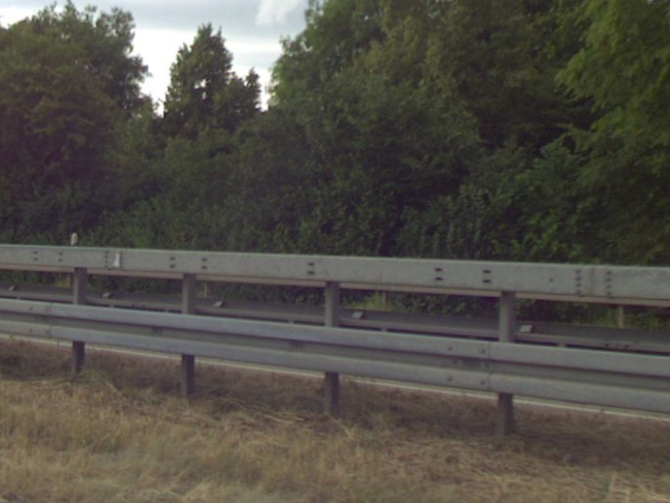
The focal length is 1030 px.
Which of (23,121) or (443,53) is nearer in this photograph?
(23,121)

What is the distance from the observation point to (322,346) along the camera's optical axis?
7.39 metres

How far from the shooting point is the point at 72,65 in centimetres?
2708

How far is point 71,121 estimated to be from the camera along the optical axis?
26349 millimetres

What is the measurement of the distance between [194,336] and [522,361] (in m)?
2.61

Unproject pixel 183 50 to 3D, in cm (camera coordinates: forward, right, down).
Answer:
(3880, -573, -745)

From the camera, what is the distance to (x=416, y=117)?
23.2m

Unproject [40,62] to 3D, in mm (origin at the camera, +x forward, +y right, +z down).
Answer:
(26688, -7840, -4918)

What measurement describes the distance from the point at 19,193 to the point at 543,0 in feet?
66.5

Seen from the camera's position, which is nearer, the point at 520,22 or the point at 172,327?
the point at 172,327

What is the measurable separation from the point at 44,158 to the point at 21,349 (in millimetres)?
17422

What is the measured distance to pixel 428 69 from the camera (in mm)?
31237

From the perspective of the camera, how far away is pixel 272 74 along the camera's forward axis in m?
44.7

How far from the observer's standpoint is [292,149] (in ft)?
81.4

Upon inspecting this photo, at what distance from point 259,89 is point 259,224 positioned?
15383mm

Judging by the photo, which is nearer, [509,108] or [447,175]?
[447,175]

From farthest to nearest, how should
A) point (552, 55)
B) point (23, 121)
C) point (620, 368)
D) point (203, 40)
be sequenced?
1. point (203, 40)
2. point (552, 55)
3. point (23, 121)
4. point (620, 368)

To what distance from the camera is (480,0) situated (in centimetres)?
3248

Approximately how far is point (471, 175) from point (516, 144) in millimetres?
7256

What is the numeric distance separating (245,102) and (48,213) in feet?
41.1

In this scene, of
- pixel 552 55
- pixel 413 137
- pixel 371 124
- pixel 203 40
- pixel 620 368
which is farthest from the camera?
pixel 203 40

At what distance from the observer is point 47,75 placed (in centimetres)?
2668

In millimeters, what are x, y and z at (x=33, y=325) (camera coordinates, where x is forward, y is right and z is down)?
(9013, -2696, 663)
